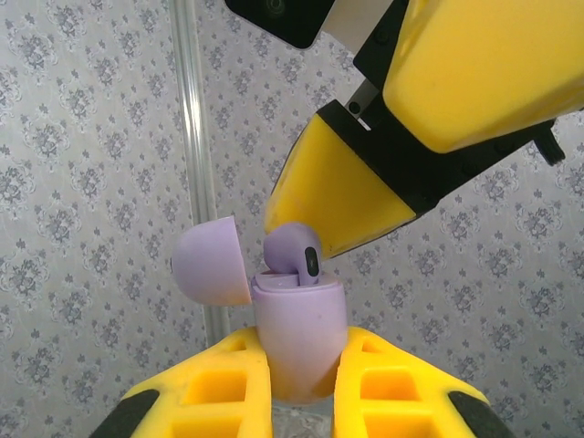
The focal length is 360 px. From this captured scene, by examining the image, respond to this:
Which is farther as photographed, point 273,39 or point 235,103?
point 235,103

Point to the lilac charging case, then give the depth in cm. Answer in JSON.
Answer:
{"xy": [301, 333], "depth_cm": 7.3}

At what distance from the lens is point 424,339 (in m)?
0.663

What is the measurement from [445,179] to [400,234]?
532 mm

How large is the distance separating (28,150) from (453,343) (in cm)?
75.5

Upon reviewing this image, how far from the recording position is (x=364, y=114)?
0.165m

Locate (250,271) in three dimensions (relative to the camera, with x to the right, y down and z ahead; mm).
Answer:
(-103, 117, 807)

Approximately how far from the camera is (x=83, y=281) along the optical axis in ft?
1.887

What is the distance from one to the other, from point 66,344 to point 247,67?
606 mm

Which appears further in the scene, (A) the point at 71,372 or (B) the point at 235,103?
(B) the point at 235,103

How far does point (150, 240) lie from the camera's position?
70.2cm

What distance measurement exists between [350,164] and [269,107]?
642 millimetres

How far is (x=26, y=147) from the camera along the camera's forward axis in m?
0.508

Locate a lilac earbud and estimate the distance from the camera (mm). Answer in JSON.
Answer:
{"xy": [294, 251], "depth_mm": 82}

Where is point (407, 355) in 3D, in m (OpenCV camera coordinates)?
(0.023, 0.028, 0.074)

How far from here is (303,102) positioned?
2.330 ft

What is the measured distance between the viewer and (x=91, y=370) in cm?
57.8

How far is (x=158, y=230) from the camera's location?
0.722 m

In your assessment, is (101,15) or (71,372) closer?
(71,372)
